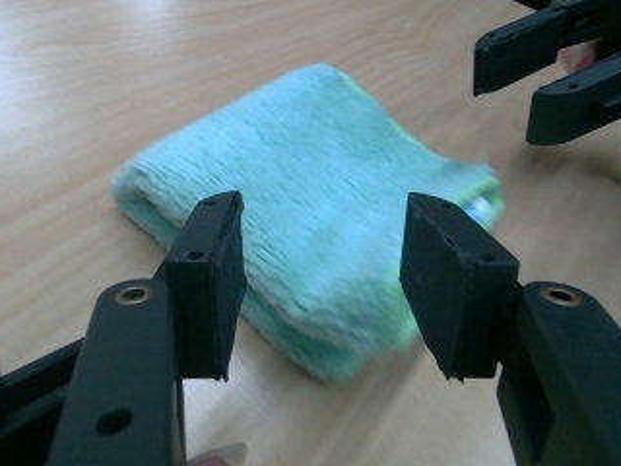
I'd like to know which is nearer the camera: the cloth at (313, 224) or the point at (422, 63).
the cloth at (313, 224)
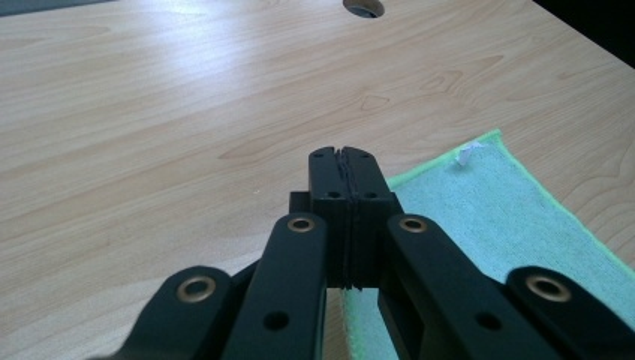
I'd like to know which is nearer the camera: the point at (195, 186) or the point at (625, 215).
the point at (195, 186)
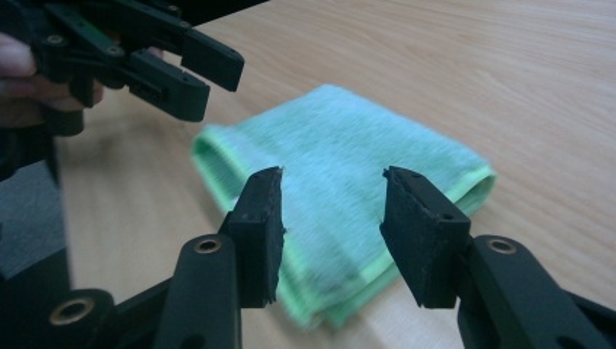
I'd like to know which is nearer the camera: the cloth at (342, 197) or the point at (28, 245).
the cloth at (342, 197)
